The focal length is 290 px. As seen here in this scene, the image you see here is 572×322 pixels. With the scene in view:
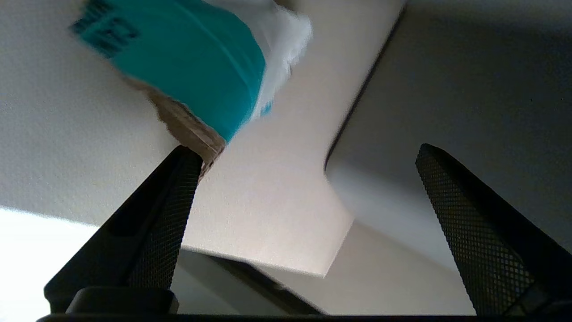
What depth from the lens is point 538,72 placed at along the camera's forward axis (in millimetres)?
231

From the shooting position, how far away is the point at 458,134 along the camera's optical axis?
0.24m

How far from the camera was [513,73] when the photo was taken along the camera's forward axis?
23.9cm

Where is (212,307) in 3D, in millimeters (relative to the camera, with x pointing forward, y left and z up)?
(586, 151, -290)

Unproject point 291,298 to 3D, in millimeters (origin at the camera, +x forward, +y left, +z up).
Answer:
(543, -8, -252)

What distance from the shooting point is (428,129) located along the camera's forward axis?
0.853 ft

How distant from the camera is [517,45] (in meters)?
0.24

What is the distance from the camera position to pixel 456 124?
0.25 metres

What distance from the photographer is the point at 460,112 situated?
24.7cm

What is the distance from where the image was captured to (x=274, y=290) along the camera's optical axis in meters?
0.56

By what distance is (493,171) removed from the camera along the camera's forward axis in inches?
9.01
